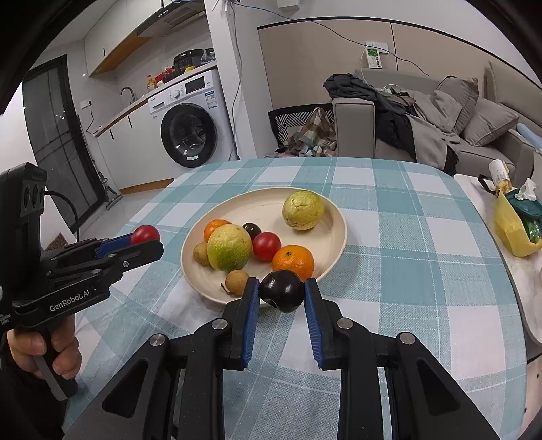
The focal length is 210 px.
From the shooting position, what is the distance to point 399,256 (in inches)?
8.20

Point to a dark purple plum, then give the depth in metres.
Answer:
(282, 291), 0.115 metres

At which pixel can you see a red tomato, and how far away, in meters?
(145,234), 0.154 meters

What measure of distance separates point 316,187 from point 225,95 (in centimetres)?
134.4

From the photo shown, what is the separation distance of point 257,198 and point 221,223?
91 mm

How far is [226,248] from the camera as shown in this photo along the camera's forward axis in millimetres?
199

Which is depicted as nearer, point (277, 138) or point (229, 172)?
point (229, 172)

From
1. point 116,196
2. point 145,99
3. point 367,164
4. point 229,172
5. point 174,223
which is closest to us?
point 174,223

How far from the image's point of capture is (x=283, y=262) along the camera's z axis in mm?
186

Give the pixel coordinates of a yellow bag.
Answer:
(511, 226)

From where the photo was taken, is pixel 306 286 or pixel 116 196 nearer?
pixel 306 286

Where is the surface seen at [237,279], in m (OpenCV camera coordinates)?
(-0.040, 0.043, 0.188)

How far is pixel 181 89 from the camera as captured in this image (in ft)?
3.681

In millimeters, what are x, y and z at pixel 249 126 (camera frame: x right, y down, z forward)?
(-230, -808, 1410)

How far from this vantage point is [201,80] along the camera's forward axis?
1071 mm

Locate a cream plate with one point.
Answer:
(244, 206)

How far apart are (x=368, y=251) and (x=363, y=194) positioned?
5.00 inches

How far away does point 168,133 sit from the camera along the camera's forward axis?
1.315 m

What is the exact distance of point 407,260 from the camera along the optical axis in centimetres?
20.2

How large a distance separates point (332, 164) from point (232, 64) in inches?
49.24

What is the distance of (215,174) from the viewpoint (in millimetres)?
486
